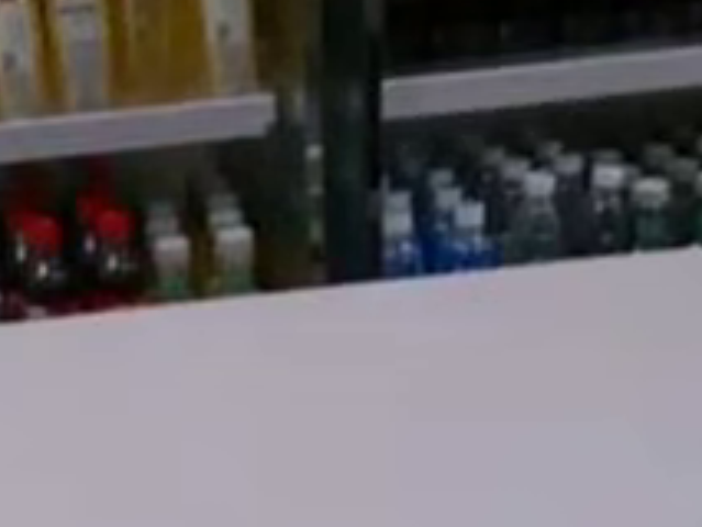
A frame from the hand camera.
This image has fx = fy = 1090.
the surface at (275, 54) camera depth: 43.7 inches
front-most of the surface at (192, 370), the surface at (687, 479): The surface at (687, 479)
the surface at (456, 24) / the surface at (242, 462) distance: 36.6 inches
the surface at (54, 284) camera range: 44.5 inches
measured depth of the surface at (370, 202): 44.2 inches
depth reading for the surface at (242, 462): 13.2 inches
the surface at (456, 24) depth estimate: 47.3 inches
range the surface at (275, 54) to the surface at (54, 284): 12.9 inches
